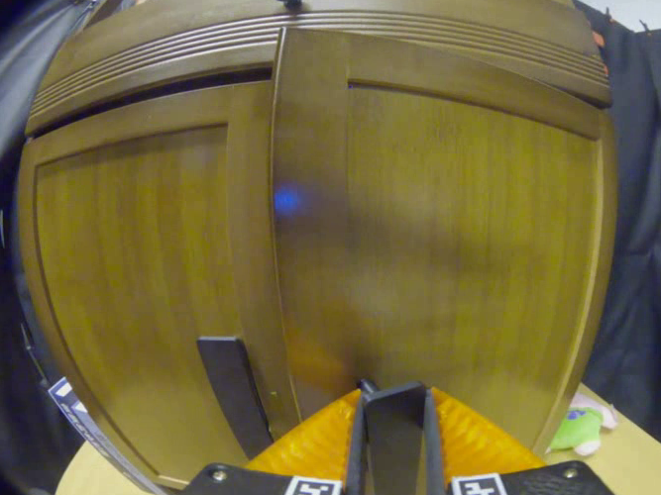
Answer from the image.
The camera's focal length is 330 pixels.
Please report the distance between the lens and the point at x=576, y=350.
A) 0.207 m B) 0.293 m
A)
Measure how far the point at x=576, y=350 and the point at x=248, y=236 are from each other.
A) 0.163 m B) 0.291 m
B)
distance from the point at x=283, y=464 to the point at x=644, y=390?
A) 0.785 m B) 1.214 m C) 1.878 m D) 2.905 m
B)
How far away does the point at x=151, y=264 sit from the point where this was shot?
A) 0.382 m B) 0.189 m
B)
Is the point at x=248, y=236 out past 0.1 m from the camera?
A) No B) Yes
B)
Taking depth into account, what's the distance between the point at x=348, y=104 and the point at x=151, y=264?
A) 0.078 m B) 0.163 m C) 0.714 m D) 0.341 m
B)
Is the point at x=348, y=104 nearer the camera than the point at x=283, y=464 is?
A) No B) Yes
A)
